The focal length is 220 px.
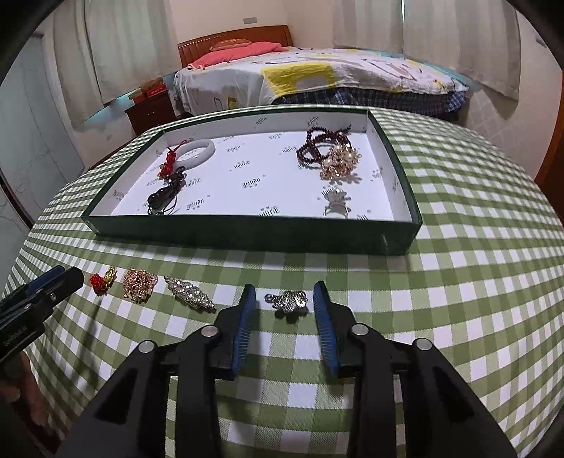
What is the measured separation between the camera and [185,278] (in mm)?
146

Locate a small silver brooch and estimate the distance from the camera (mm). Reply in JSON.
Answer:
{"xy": [288, 301], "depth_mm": 122}

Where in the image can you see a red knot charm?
[100, 279]

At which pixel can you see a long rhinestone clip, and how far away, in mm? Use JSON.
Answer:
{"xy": [190, 298], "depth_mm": 127}

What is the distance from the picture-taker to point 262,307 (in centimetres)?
12.8

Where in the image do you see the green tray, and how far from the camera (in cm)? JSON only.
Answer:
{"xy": [247, 235], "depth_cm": 14.3}

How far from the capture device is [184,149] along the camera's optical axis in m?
0.280

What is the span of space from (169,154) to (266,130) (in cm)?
13.8

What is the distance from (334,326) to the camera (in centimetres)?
8.3

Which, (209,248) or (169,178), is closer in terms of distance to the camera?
(209,248)

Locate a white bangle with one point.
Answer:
(201,149)

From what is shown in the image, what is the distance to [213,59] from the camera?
1388 mm

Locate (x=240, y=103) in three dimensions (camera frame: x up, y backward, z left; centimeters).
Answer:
(40.9, -56.6, 13.6)

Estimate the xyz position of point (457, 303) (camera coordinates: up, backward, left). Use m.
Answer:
(-0.046, -0.108, -0.118)

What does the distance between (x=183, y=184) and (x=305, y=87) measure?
448 mm

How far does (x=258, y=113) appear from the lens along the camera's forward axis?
26.9cm

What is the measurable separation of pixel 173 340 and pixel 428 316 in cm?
16.5

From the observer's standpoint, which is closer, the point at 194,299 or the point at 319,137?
the point at 194,299

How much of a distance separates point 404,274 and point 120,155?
24.30 inches

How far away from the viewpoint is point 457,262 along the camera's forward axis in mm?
127

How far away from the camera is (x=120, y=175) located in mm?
226

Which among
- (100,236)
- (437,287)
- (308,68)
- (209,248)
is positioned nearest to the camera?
(437,287)
